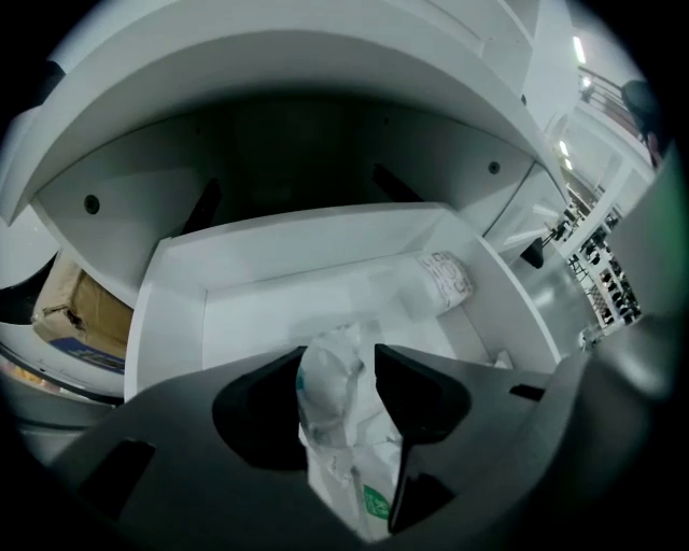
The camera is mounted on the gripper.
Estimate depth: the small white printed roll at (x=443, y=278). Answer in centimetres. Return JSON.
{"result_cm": 15.7}
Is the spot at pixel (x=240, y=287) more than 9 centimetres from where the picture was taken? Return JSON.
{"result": true}
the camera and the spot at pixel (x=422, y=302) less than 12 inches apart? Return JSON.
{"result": true}
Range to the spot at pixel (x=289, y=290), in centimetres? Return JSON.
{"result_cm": 17.8}
